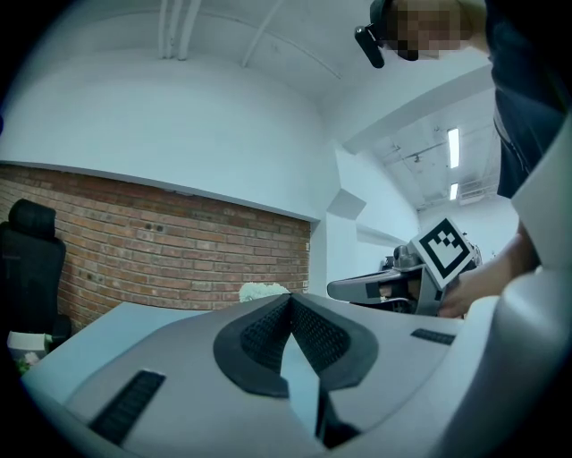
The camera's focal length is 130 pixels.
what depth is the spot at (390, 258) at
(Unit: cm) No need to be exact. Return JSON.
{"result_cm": 180}

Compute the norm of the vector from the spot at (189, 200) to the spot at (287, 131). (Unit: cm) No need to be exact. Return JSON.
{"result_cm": 98}

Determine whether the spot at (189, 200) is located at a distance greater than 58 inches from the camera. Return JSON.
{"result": false}

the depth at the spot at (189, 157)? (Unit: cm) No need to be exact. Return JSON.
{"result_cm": 62}

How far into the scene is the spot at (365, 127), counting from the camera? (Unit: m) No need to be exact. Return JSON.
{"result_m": 0.91}

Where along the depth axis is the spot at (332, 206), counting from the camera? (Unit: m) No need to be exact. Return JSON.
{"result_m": 1.03}

